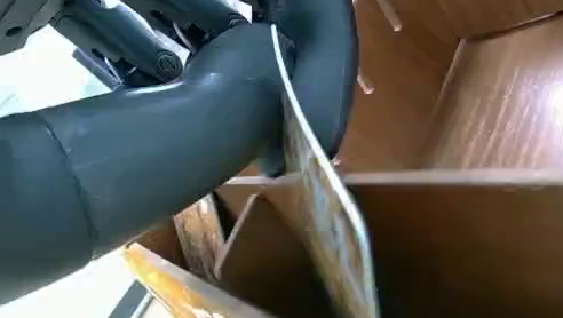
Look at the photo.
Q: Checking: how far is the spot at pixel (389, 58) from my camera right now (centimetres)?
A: About 15.2 centimetres from the camera.
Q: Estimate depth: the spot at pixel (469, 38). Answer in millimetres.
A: 166 millimetres or so.
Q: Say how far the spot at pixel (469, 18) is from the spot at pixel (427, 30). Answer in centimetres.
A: roughly 1.5 centimetres
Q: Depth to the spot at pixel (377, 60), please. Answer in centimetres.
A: Estimated at 15.0 centimetres.
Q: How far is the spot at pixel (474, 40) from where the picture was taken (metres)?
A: I'd estimate 0.165 metres.
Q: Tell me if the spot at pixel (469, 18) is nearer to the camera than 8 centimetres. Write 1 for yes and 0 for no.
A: 0
